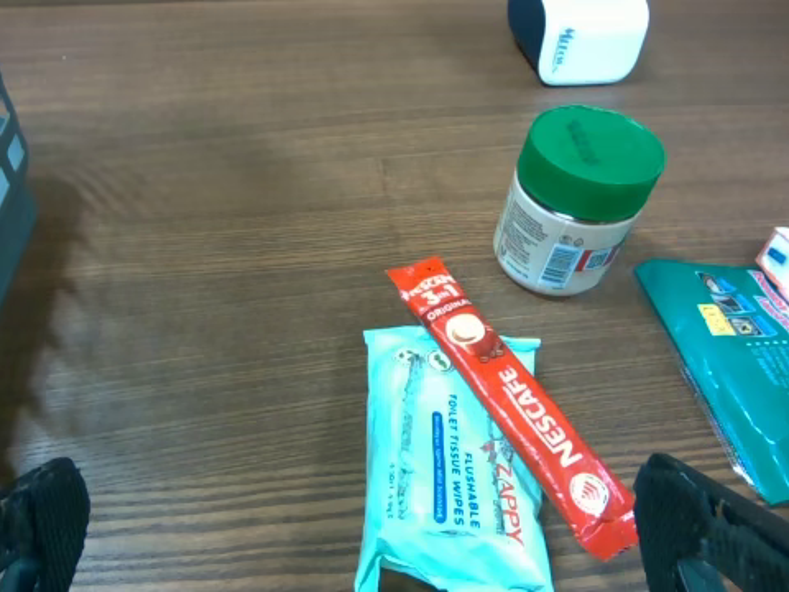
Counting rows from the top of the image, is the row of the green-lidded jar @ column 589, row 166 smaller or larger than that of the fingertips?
Smaller.
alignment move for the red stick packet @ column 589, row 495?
Right 0.085 m / down 0.082 m.
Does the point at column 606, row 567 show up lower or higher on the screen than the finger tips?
Lower.
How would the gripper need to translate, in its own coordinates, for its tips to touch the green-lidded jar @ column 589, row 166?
Right 0.105 m / up 0.018 m / forward 0.178 m.
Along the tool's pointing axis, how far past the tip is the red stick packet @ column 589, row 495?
About 0.076 m.
